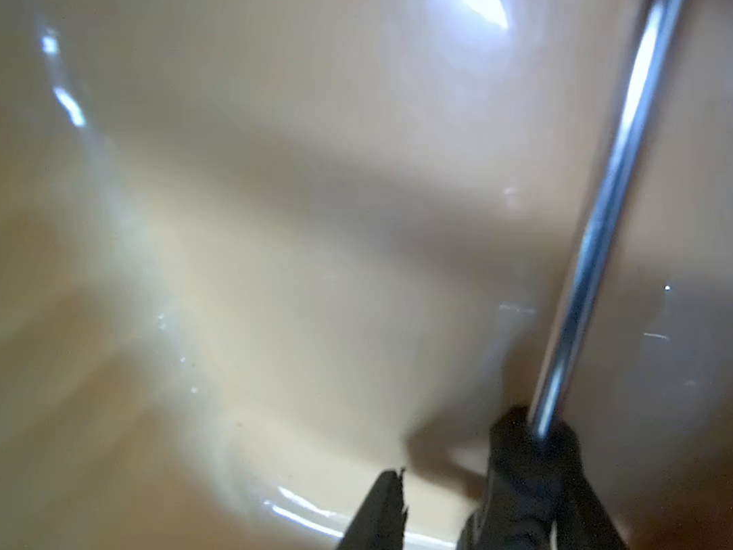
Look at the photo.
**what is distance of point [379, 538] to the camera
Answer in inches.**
approximately 3.1 in

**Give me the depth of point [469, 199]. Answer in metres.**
approximately 0.068 m

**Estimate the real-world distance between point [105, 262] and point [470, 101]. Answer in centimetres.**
approximately 6.9 cm

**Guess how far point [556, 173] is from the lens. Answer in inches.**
approximately 2.5 in

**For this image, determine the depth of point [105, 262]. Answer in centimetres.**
approximately 9.1 cm

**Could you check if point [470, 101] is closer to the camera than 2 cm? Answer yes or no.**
no

